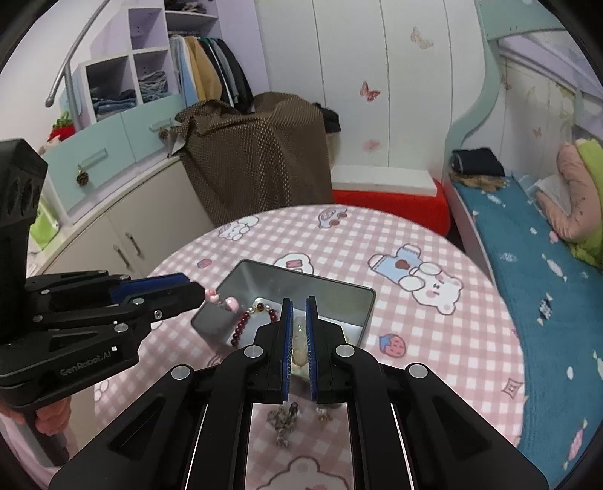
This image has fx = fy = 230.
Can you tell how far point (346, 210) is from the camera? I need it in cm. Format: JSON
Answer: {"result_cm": 41.5}
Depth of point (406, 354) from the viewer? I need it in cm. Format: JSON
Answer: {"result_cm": 20.1}
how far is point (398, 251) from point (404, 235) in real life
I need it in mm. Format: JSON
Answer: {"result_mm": 43}
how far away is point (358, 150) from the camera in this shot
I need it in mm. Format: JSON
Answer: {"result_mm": 1383}
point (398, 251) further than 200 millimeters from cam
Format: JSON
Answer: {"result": true}
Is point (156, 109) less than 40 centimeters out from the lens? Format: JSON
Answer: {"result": false}
